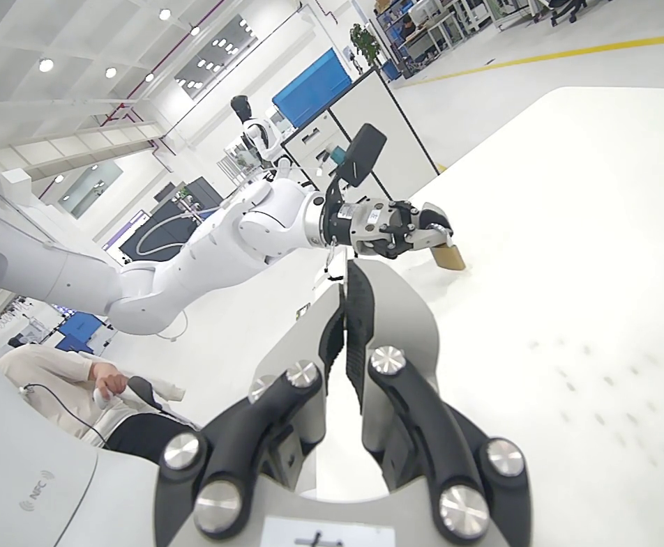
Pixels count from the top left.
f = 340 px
Input: Compare the depth of pixel x=3, y=433 and pixel x=538, y=196. Which is farther?
1: pixel x=538, y=196
2: pixel x=3, y=433
Output: 1
Input: Of the two, pixel x=396, y=3 and pixel x=663, y=233, which one is farther back?
1: pixel x=396, y=3
2: pixel x=663, y=233
Output: 1
Input: Is pixel x=376, y=513 or is pixel x=152, y=407 the farther one from the camera?
1: pixel x=152, y=407
2: pixel x=376, y=513
Output: 1
Input: How far away does pixel x=538, y=155 sit from the point where this was shot?
1: 78.2 centimeters
2: 49.4 centimeters
3: 19.7 centimeters
4: 31.2 centimeters
Output: 2
